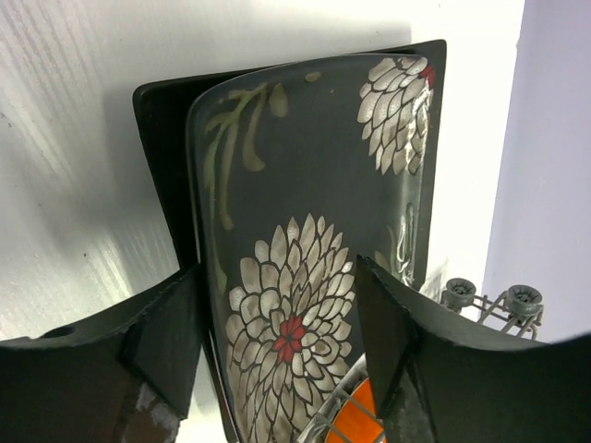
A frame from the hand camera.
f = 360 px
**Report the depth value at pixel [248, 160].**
I'd estimate 0.152m.

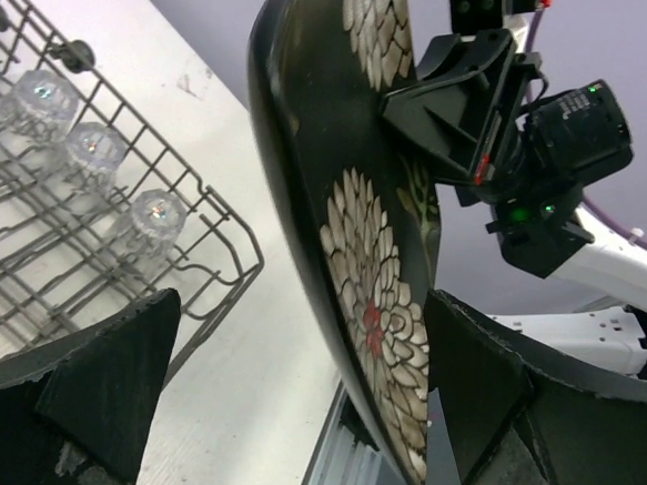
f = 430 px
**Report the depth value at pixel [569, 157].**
I'd estimate 0.319m.

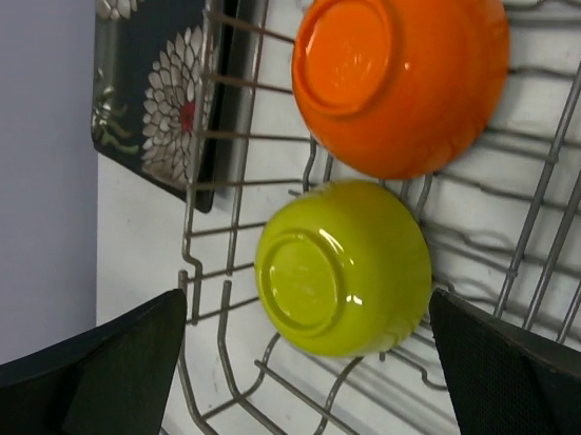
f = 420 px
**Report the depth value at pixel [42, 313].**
I'd estimate 0.572m.

